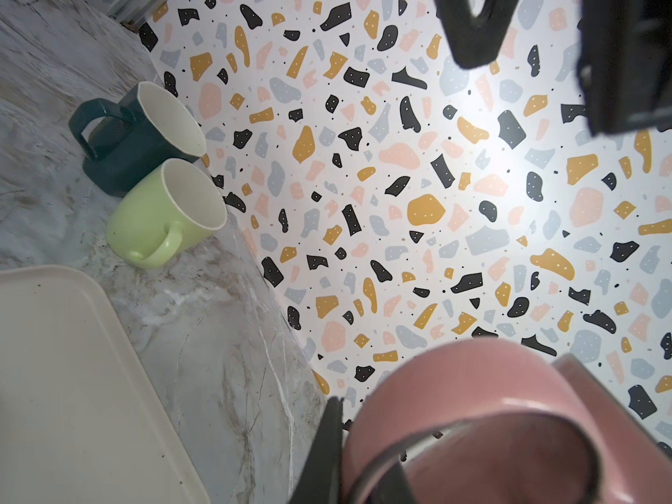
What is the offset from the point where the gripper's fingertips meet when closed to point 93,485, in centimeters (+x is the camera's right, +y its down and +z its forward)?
(-18.5, 11.4, 12.9)

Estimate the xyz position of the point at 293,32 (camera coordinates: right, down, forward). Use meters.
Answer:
(-0.075, -0.372, 0.514)

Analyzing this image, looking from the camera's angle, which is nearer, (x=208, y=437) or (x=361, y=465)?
(x=361, y=465)

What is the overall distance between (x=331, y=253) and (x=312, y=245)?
0.04 m

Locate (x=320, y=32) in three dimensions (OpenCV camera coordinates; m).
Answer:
(-0.026, -0.365, 0.504)

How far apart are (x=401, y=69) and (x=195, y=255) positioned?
0.44 meters

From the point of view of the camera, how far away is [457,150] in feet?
1.59

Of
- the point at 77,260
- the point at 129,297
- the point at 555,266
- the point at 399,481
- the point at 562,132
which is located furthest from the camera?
the point at 555,266

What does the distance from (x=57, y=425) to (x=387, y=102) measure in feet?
1.80

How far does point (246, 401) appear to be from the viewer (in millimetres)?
389

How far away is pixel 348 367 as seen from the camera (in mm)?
584

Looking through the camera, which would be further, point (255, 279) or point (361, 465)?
point (255, 279)

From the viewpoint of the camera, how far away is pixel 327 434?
0.249ft

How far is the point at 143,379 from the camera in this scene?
27.8 centimetres

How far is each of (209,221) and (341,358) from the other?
374mm

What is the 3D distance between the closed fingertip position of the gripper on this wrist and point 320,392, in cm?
50.5

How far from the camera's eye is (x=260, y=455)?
367 millimetres

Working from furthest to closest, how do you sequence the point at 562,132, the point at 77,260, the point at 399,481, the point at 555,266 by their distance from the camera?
the point at 555,266
the point at 562,132
the point at 77,260
the point at 399,481

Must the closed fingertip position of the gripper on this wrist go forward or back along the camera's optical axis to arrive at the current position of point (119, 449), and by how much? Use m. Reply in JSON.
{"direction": "forward", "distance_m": 0.152}

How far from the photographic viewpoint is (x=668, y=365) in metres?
0.46

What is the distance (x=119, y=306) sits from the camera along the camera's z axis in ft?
0.99

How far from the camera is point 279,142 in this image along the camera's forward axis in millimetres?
552

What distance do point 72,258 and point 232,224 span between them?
0.892ft

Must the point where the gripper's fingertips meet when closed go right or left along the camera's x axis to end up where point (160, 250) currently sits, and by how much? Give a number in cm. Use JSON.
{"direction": "left", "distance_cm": 16.6}

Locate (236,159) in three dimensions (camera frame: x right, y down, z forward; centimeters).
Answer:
(-19.5, -17.3, 57.5)

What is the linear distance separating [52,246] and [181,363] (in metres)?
0.16

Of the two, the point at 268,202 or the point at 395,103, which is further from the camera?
the point at 268,202
